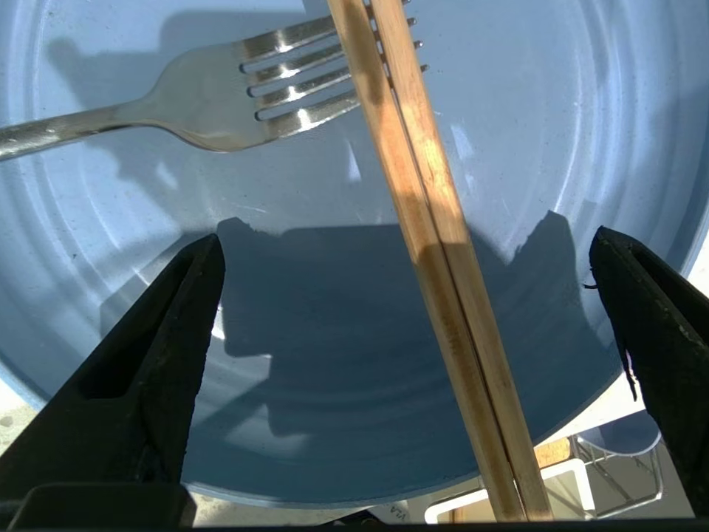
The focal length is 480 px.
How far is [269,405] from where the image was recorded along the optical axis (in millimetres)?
144

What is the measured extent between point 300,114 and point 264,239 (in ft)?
0.126

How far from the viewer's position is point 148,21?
0.134 m

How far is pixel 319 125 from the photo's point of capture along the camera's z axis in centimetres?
14.1

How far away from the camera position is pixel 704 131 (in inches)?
4.85

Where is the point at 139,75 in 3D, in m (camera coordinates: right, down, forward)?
(-0.060, -0.053, 0.137)

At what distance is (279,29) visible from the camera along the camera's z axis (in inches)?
5.27

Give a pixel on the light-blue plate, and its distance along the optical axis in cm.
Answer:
(122, 222), 14.4 cm

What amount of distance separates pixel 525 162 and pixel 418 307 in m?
0.054

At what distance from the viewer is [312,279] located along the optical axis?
0.495ft

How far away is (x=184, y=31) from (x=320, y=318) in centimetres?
9.1

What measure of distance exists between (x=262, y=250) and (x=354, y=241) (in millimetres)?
28

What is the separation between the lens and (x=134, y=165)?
0.470 ft

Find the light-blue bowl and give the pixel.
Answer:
[314, 315]

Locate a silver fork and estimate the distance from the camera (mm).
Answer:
(210,104), 137 mm

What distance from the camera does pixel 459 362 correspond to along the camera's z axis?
116mm

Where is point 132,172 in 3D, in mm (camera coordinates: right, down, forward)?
(-65, -27, 143)
